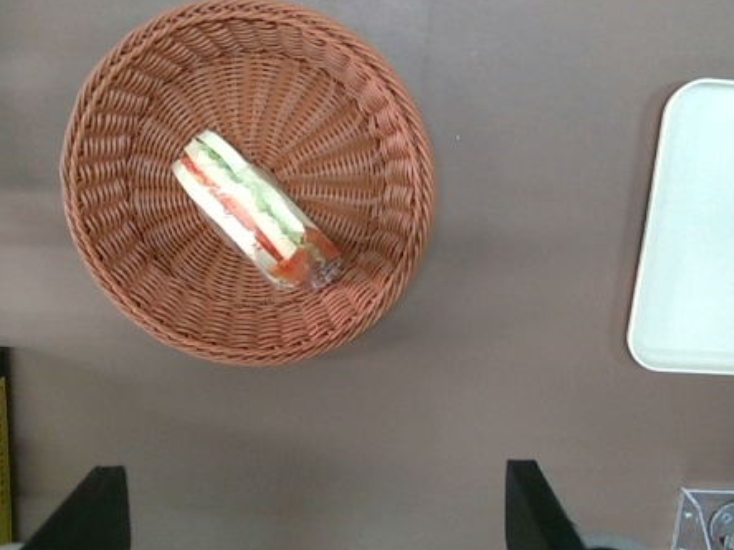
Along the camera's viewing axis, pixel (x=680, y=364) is 602 mm out.
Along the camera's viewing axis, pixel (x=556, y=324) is 594 mm out.
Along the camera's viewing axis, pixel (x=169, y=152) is 535 mm out.
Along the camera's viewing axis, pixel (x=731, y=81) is 535 mm out.
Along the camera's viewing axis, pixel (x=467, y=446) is 626 mm out.
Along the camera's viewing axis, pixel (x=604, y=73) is 534 mm out.
